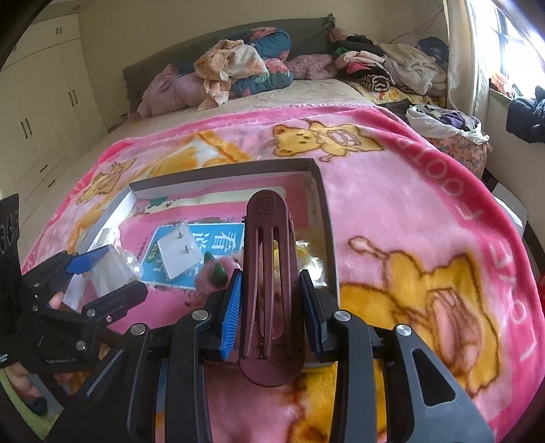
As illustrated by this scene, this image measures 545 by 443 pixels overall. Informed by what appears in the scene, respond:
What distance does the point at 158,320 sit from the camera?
0.517ft

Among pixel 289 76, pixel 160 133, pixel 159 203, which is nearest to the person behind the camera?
pixel 159 203

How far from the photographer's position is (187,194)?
0.962ft

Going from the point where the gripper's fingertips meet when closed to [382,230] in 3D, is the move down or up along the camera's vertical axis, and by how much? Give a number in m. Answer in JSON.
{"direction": "up", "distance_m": 0.029}

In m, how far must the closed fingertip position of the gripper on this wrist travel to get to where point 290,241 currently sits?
0.029

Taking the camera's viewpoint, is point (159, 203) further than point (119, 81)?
No

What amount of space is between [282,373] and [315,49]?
1952mm

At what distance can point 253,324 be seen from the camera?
9.4cm

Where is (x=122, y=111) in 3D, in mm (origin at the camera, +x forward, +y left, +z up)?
(1850, 1857, 1406)

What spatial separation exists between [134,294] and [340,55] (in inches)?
66.46

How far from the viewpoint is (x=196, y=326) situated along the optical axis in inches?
2.77

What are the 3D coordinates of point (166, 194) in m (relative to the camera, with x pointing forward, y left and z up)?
(0.303, 0.166, 0.046)

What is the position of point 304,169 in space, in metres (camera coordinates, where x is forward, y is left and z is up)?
(0.258, -0.043, 0.068)

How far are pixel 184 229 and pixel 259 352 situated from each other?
17.2 centimetres

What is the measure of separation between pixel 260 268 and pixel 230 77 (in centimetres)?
113.4

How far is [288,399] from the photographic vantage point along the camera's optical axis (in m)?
0.103

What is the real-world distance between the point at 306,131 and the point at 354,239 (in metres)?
0.304

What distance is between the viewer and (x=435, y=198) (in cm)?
21.4

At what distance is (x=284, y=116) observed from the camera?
0.524 m

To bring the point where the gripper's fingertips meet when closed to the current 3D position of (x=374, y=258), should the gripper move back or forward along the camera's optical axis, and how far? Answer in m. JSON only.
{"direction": "forward", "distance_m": 0.046}

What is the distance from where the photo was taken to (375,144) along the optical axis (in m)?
0.336

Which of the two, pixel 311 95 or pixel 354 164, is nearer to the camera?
pixel 354 164

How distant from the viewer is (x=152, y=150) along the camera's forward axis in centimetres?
49.2

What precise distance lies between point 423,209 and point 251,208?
0.706 feet

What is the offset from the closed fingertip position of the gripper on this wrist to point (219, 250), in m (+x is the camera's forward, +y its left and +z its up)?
(0.078, 0.053, 0.009)

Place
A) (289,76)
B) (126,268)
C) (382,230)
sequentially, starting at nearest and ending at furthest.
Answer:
(126,268) → (382,230) → (289,76)

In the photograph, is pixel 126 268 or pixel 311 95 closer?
pixel 126 268
